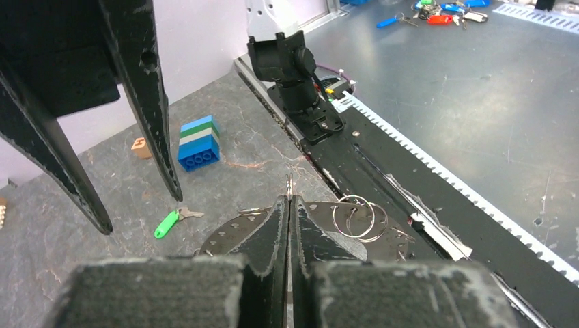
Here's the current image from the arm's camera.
Q: Now determine: the point at [295, 27] or the point at [88, 46], which is farther from the camera?
(A) the point at [295, 27]
(B) the point at [88, 46]
A: (A)
Q: Estimate the depth separation of the point at [129, 216] relative to the point at [507, 236].
(A) 0.42 m
(B) 0.19 m
(C) 0.62 m
(D) 0.28 m
A: (B)
Q: Looking at this photo, what's the depth of the point at [345, 93]?
(A) 0.31 m
(B) 0.92 m
(C) 0.53 m
(D) 0.18 m
A: (C)
Q: Can you estimate how far the point at [507, 236] is from the point at [345, 93]?
(A) 0.65 m
(B) 0.33 m
(C) 1.27 m
A: (B)
Q: How far back from the lens is the point at [289, 97]?
(A) 0.23 m
(B) 0.49 m
A: (B)
